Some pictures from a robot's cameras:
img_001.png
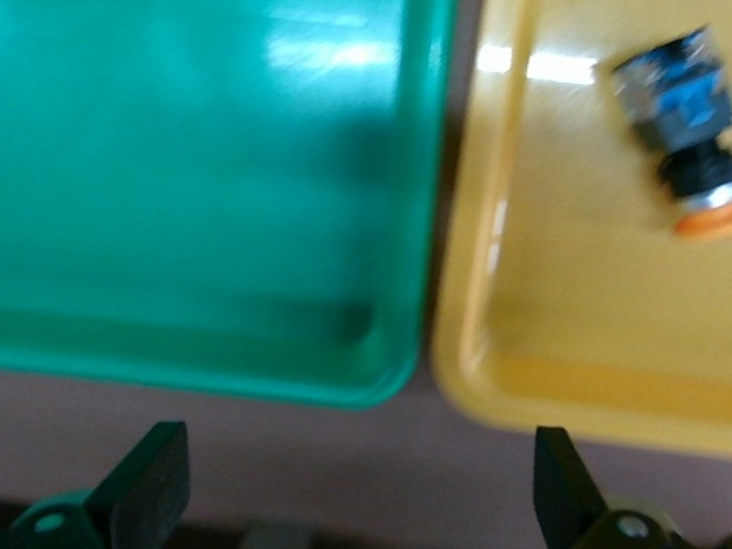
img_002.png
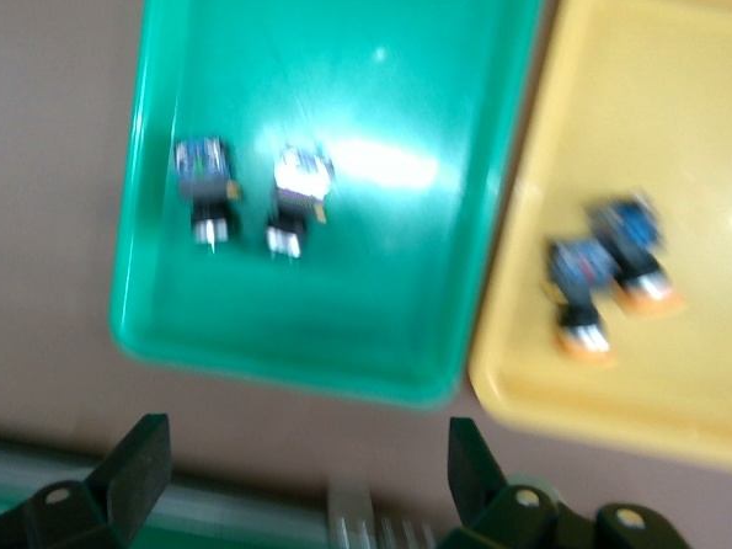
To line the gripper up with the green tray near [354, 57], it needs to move 1.9 cm to the right.
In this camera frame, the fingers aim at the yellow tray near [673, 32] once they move up.
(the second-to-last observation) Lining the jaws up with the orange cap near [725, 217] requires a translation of 13.9 cm to the right and 5.4 cm up.
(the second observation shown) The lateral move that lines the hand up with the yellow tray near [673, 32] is 24.1 cm to the right.
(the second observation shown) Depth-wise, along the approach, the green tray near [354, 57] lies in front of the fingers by 19.0 cm.
